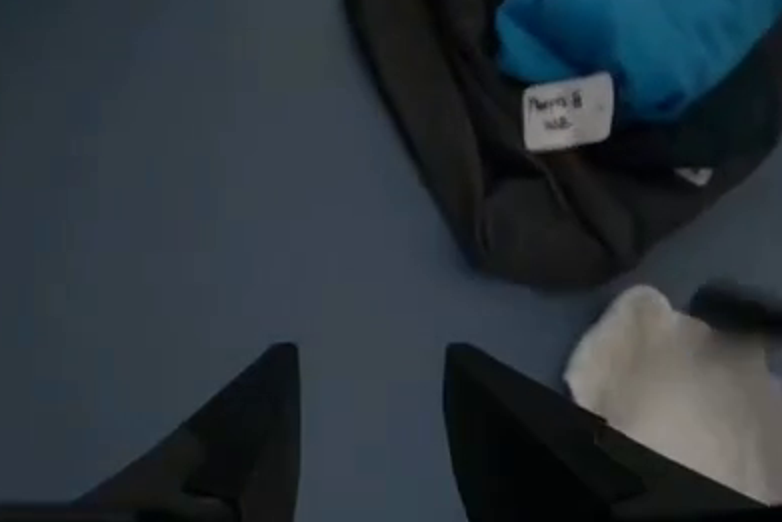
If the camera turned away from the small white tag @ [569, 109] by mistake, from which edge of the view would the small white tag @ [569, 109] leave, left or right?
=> right
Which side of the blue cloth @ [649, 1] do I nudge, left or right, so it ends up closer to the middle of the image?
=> right
